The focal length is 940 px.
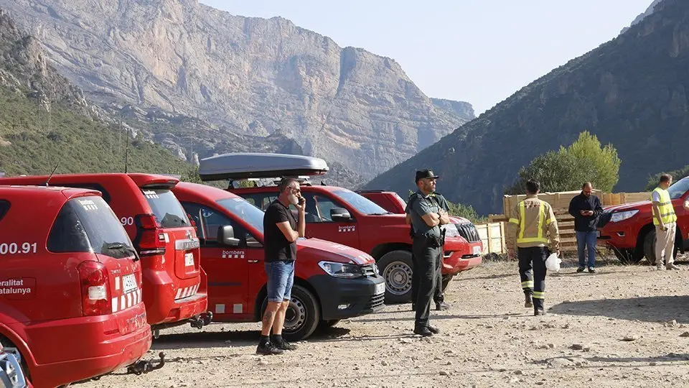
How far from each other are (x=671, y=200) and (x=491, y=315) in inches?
320

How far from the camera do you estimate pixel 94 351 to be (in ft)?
20.0

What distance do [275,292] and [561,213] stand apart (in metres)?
15.5

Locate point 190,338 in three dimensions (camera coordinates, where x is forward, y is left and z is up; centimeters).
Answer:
(1130, 186, -174)

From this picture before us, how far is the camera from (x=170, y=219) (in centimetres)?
869

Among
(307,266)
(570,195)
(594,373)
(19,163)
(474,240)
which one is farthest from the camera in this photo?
(19,163)

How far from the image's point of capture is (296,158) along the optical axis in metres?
15.1

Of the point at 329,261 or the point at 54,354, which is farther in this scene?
the point at 329,261

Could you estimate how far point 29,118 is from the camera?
79562 mm

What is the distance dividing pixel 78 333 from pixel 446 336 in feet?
17.4

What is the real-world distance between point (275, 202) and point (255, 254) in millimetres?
1179

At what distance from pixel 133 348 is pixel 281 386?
1629 millimetres

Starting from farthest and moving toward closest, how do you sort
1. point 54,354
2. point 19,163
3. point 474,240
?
point 19,163, point 474,240, point 54,354

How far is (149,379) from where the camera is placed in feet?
27.2

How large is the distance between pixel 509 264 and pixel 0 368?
17.9 m

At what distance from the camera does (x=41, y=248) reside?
6.20 m

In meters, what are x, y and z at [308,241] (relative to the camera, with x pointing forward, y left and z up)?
(10.91, 0.41, -0.55)

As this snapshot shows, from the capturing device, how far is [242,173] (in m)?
15.1

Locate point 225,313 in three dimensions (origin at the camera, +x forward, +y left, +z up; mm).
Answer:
(10477, 1329, -1337)

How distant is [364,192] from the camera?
1850 centimetres

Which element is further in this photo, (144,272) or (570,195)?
(570,195)

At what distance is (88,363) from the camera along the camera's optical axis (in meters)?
6.09

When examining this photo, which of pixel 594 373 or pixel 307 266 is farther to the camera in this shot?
pixel 307 266
